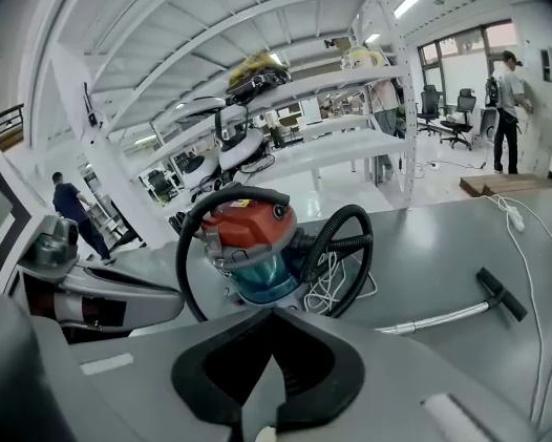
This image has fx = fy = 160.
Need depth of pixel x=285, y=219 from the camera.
42.5 cm
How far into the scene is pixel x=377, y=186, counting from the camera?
133.4 cm
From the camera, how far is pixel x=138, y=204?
113.8 cm
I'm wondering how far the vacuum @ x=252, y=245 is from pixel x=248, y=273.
11.1 cm
